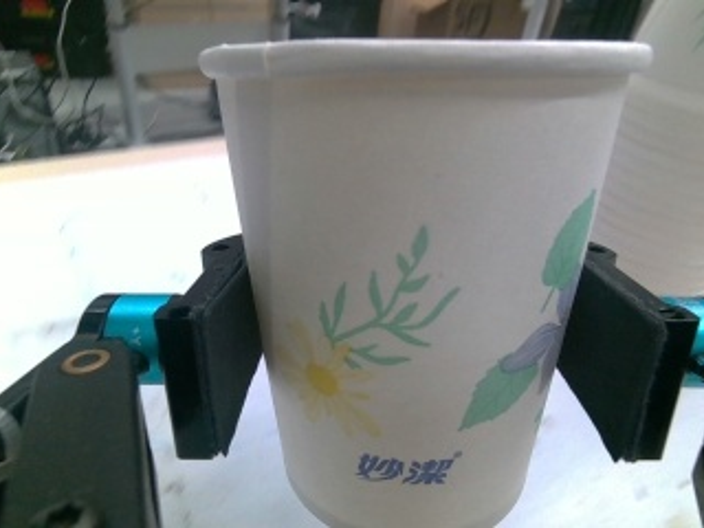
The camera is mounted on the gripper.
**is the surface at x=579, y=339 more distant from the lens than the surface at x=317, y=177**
yes

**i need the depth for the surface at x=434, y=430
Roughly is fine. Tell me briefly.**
Somewhere near 8 cm.

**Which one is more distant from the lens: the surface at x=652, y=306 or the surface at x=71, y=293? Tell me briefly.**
Probably the surface at x=71, y=293.

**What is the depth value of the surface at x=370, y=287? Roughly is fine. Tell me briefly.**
7 cm from the camera.

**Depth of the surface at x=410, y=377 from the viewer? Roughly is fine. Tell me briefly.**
7 cm.

